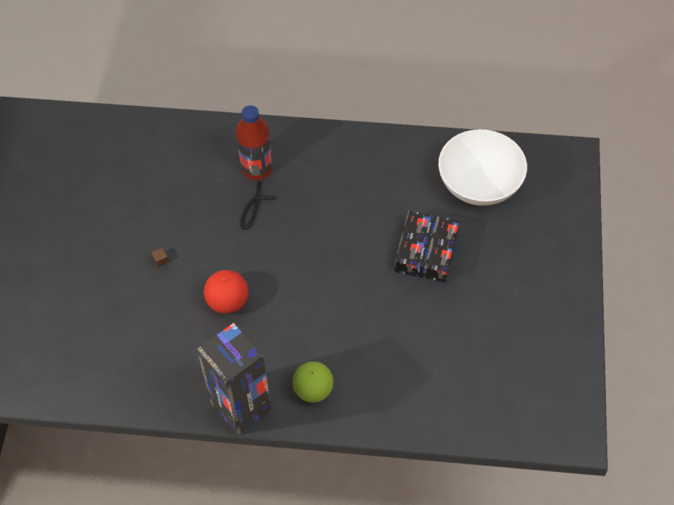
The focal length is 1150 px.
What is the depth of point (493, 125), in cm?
319.2
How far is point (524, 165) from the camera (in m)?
2.10
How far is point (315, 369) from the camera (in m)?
1.88
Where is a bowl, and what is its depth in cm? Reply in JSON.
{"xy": [482, 167], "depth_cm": 215.9}
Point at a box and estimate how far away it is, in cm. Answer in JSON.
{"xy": [235, 378], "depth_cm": 172.9}
